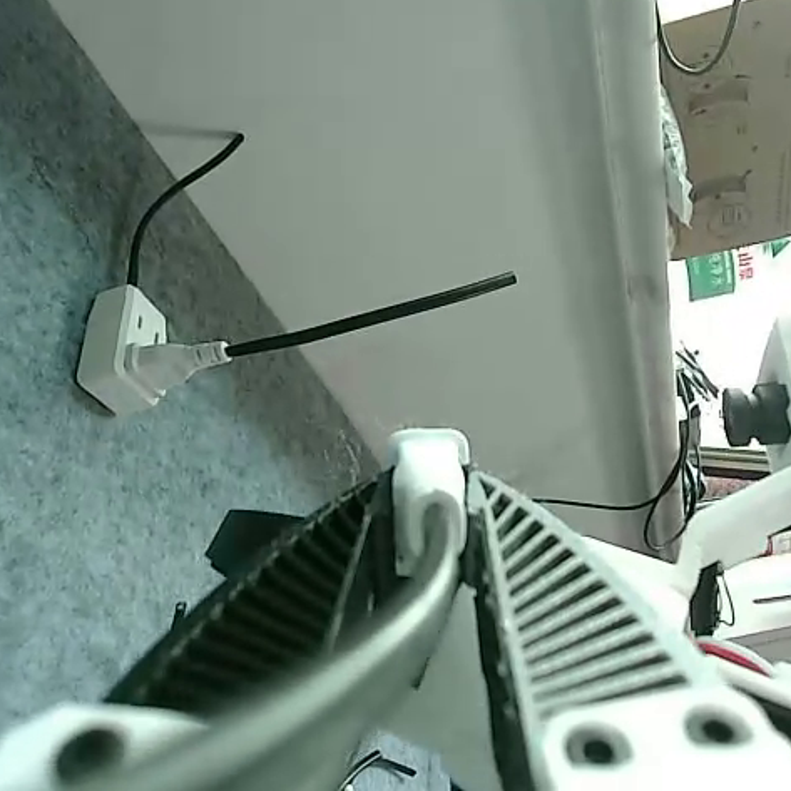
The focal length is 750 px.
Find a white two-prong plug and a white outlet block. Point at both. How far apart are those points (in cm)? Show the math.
White two-prong plug: pixel (129, 365), depth ≈ 30.6 cm
White outlet block: pixel (122, 321), depth ≈ 30.8 cm
Gap in the image plane ≈ 1.8 cm
Depth gap = 30.8 − 30.6 = 0.2 cm
Straight-line distance = √(gap in the image plane² + depth gap²) = √(1.8² + 0.2²) = 1.8 cm
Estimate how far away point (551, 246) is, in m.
0.500
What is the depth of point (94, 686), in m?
0.266
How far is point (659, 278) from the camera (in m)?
0.511
